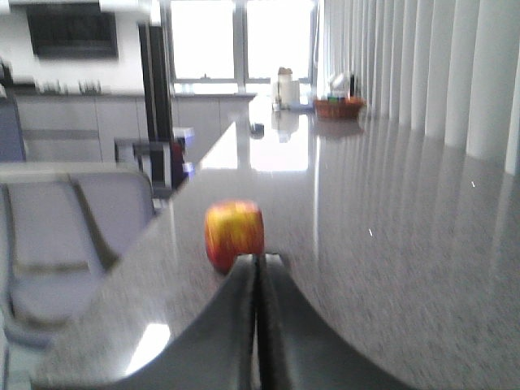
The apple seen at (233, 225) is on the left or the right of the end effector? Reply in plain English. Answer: The answer is left.
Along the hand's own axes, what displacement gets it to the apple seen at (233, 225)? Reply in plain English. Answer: Move the gripper 24 millimetres left, 124 millimetres down and 274 millimetres forward.
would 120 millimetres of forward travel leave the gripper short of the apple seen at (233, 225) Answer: yes
